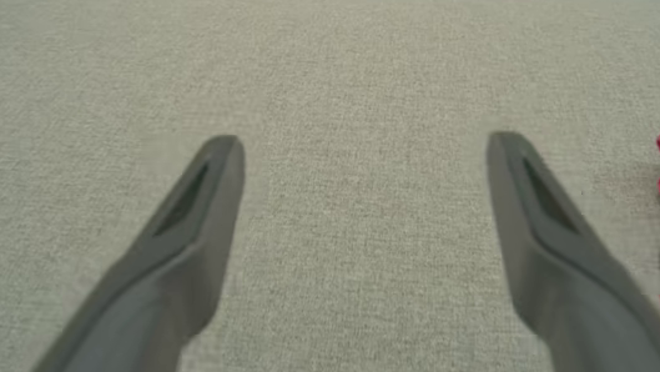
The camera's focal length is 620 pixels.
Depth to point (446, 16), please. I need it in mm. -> 442 mm
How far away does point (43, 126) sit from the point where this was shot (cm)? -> 34.8 cm
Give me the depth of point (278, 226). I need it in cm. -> 28.7 cm
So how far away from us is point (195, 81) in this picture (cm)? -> 37.7 cm
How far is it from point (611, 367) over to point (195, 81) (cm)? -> 33.7 cm
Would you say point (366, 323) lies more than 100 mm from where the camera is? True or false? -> true
